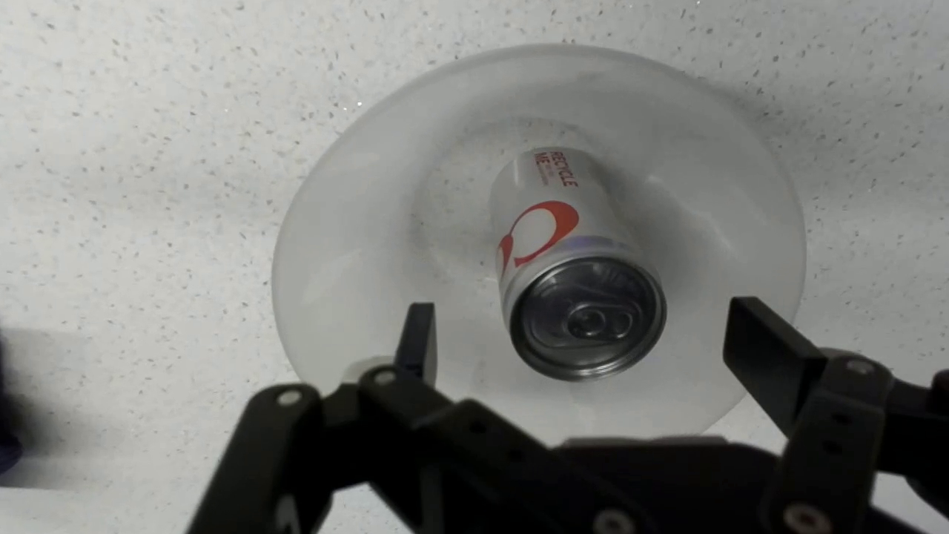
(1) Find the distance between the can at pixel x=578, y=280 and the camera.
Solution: 17.8 cm
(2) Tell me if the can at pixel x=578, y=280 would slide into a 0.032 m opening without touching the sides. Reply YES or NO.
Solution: NO
